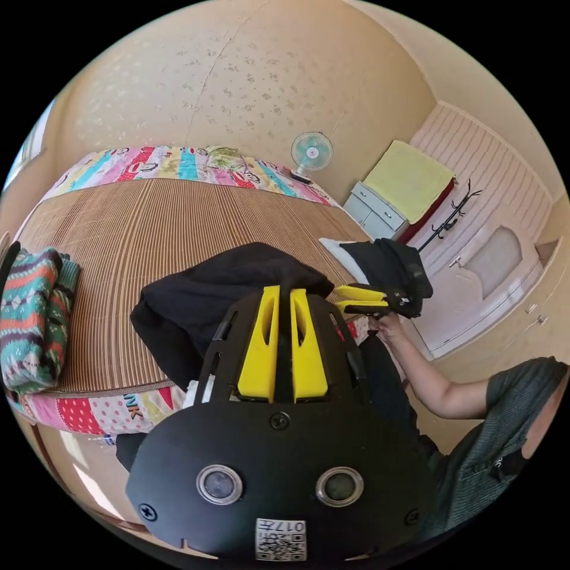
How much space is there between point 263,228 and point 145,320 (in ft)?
1.821

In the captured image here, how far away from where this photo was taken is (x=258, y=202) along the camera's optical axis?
0.802 m

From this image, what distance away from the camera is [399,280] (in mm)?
731

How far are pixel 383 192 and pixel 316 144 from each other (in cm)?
128.1

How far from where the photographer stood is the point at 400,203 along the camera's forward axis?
1.718 metres

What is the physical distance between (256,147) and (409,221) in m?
1.959

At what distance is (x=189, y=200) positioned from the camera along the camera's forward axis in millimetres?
581

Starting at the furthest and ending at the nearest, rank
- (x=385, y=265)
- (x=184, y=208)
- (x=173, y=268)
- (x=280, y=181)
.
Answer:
(x=280, y=181), (x=385, y=265), (x=184, y=208), (x=173, y=268)

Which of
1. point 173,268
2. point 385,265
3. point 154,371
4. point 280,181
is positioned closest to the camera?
point 154,371

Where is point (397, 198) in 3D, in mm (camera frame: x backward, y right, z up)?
(-1730, 1461, 1235)

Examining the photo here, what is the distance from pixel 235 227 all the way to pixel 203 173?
23.34 inches

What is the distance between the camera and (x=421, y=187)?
145.5 cm

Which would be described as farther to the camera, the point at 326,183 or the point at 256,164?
the point at 326,183

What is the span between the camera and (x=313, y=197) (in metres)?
1.229

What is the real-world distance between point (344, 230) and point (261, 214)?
23.44 inches

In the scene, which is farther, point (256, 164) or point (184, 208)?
point (256, 164)

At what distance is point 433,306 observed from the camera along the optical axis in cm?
190.2

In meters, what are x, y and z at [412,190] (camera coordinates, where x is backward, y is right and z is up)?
(-1.559, 1.609, 1.291)

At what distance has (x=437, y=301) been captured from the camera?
1845 mm

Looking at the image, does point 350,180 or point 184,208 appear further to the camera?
point 350,180

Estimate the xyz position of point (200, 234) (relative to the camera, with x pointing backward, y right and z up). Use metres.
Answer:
(-0.492, -0.286, 0.186)

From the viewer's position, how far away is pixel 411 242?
1993mm

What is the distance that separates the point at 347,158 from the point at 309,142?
882mm
